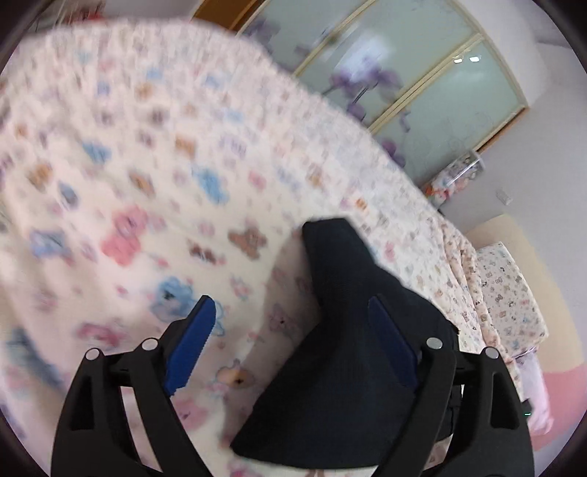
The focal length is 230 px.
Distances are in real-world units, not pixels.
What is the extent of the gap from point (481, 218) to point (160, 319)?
1972mm

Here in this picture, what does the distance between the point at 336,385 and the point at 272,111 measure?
49.8 cm

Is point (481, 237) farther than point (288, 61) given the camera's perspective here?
No

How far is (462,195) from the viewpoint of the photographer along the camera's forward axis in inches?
63.04

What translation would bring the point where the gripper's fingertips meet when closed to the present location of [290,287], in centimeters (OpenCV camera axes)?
(-0.2, 1.0, 7.8)

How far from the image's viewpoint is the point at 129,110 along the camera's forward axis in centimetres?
18.8

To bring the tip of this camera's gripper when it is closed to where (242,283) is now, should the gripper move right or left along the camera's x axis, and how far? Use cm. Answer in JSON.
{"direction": "left", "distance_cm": 4.0}

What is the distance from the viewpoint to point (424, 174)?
6.320 ft

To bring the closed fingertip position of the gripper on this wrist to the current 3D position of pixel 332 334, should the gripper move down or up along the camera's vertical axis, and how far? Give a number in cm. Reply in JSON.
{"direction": "down", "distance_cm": 3.9}

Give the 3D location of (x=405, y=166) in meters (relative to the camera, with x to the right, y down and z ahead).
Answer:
(1.103, -0.716, 1.938)

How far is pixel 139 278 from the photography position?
12.1cm

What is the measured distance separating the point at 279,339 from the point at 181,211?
13.7cm

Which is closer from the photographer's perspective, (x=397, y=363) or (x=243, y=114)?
(x=397, y=363)

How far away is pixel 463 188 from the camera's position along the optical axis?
1615mm

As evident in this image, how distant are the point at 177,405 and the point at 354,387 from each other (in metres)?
0.12

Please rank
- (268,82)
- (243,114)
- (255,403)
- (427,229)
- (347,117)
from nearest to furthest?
(255,403) < (243,114) < (268,82) < (427,229) < (347,117)

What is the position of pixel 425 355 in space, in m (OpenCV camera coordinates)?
(0.047, 0.041, 0.062)

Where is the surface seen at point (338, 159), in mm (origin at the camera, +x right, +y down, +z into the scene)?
(120, -216, 571)

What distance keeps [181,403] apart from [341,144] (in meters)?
0.78

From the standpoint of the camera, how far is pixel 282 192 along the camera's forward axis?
0.942 feet

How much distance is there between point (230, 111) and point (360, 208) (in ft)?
0.96

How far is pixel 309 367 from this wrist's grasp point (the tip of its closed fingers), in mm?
60

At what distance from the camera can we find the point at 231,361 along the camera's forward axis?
0.449ft

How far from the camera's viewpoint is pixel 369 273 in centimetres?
20.4

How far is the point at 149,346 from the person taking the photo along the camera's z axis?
2.50 inches

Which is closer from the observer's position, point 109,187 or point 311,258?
point 109,187

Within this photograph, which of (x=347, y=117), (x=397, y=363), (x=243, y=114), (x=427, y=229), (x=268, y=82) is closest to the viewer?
(x=397, y=363)
